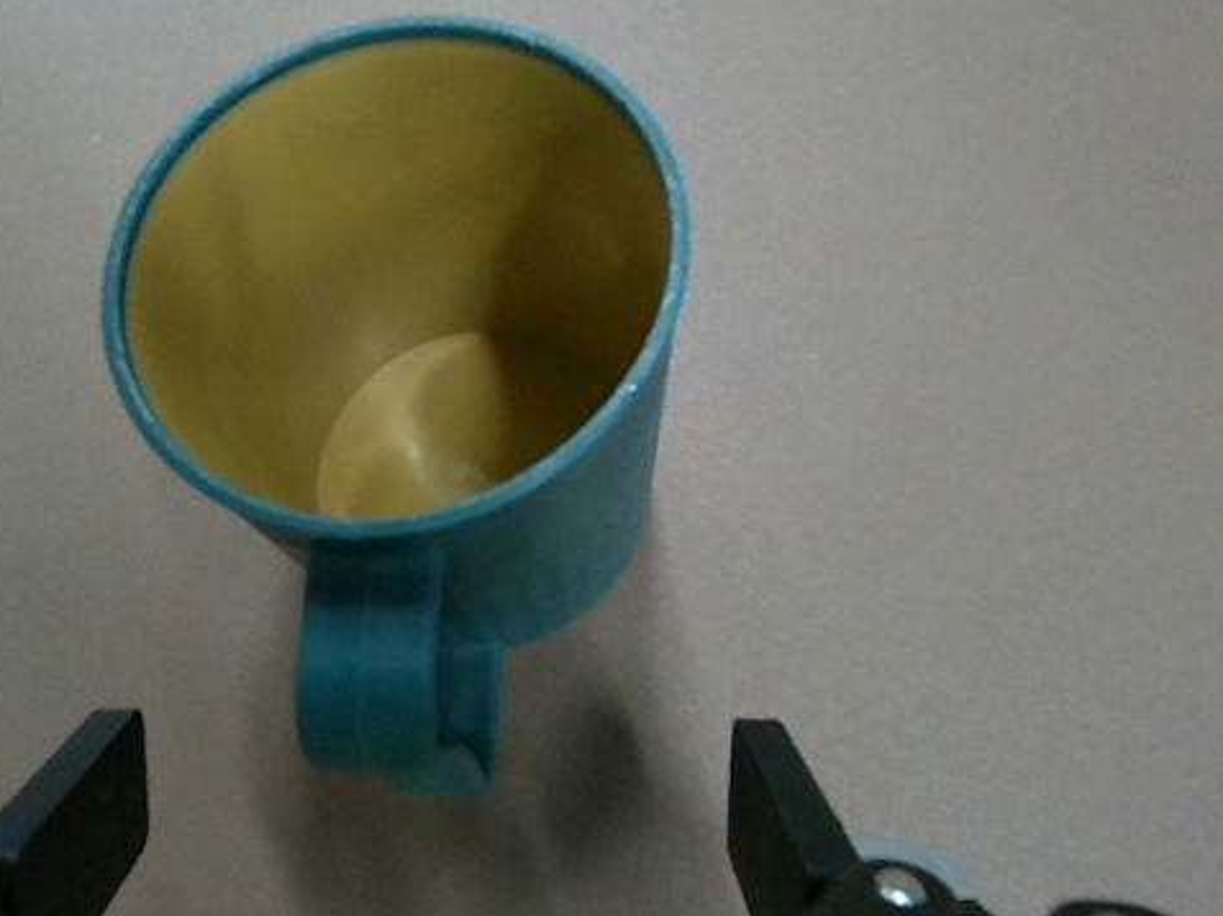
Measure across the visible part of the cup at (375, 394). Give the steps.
Physical size ≈ 10.6 cm
Endpoints: (315, 759), (437, 18)
Size in pixels = √((437 - 315)² + (759 - 18)²) = 751 px
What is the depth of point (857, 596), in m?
0.201
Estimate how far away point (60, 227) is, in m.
0.263
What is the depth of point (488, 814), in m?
0.191
